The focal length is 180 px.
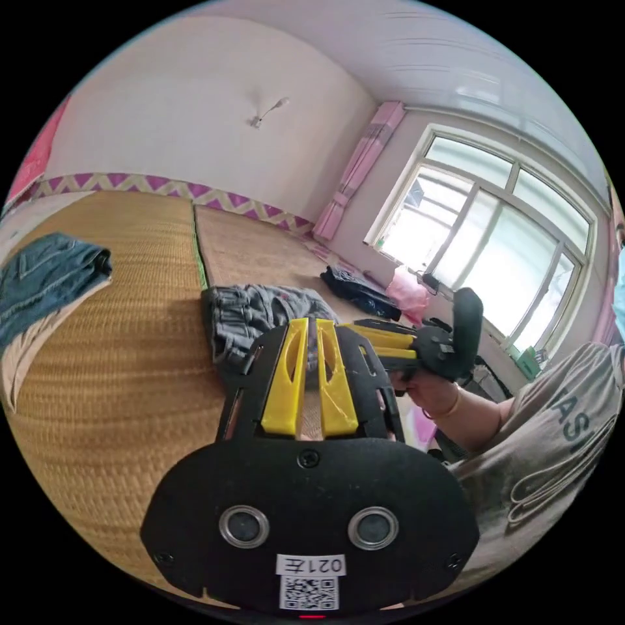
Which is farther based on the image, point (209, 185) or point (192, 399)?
point (209, 185)

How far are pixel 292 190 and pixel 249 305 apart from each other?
2.532 metres

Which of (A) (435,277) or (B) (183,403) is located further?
(A) (435,277)

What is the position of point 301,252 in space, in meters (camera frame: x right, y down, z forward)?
(-0.122, -0.646, 1.685)

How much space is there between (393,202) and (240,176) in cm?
201.1

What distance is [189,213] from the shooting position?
118.3 cm

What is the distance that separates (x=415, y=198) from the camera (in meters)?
1.985

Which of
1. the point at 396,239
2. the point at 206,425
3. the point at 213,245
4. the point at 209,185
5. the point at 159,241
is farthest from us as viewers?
the point at 396,239

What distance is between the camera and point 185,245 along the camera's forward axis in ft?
2.337

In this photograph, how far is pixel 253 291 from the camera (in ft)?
1.632

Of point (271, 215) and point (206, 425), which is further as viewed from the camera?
point (271, 215)

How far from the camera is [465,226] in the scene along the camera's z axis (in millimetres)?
1553

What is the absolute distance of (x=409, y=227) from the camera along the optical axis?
6.875 ft

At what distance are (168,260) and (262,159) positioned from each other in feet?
6.972

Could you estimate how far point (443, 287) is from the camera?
1.841 metres

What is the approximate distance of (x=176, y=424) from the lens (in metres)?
0.221

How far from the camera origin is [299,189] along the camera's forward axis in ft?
7.454

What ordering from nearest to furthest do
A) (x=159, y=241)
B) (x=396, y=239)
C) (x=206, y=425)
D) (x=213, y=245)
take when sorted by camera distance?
(x=206, y=425) < (x=159, y=241) < (x=213, y=245) < (x=396, y=239)

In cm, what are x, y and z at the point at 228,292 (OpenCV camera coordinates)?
(-23.0, -7.3, 45.9)

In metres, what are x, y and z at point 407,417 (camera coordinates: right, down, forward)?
(0.301, 0.313, 0.495)

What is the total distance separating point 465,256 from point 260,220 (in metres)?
2.692

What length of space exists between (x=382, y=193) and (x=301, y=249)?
1466 mm

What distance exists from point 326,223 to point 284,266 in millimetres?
1796
